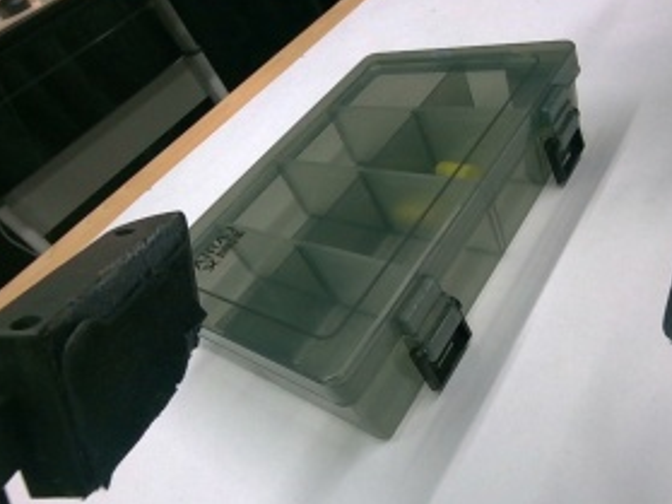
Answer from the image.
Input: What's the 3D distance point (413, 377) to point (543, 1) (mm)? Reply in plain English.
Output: Point (543, 1) lies at a distance from point (413, 377) of about 344 millimeters.
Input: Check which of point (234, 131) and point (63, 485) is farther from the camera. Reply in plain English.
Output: Measured from the camera, the farther of point (234, 131) and point (63, 485) is point (234, 131).
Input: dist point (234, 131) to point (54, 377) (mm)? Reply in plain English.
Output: Point (234, 131) and point (54, 377) are 412 millimeters apart.
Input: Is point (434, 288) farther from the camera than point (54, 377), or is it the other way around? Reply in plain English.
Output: In terms of distance to the camera, between point (434, 288) and point (54, 377) the larger belongs to point (434, 288).
